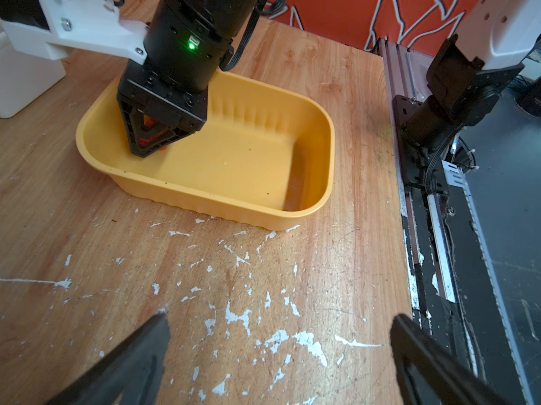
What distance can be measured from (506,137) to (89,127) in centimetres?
68.7

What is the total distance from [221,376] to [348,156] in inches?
11.66

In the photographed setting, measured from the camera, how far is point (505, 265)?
0.30 m

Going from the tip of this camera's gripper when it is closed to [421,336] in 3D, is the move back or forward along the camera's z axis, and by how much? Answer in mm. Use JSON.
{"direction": "back", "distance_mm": 20}

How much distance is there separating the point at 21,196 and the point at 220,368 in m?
0.25

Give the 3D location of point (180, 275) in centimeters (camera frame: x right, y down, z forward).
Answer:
(-8.8, 6.7, 22.8)

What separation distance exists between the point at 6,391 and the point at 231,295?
16.7cm

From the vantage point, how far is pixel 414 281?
0.27 meters

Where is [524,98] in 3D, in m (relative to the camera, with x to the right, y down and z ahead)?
(0.587, -0.225, 0.499)

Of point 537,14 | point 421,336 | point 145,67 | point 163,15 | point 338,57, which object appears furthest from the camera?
point 338,57

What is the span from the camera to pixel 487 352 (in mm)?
246

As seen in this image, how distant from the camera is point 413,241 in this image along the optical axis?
29.8cm

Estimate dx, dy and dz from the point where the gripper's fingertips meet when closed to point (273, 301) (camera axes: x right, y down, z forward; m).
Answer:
(0.000, 0.046, 0.136)

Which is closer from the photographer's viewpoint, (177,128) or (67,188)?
(177,128)

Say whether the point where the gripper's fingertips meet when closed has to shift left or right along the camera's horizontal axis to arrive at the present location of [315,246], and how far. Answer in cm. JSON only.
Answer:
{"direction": "right", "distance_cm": 5.0}

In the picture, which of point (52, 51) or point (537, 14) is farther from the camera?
point (537, 14)

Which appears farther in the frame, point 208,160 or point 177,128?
point 208,160

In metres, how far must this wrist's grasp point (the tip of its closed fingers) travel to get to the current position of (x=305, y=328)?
0.15

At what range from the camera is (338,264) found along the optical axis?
0.861 ft

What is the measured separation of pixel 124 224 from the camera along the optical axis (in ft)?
0.79

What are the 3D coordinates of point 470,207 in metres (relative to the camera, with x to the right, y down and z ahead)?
(0.306, 0.007, 0.338)

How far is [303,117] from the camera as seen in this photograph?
303 millimetres

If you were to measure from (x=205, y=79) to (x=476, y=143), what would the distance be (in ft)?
1.63

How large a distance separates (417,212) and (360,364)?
0.21m

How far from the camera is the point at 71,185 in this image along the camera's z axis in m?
0.25

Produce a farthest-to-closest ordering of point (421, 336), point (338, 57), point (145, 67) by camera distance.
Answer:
point (338, 57)
point (145, 67)
point (421, 336)

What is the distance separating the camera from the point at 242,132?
32.2 centimetres
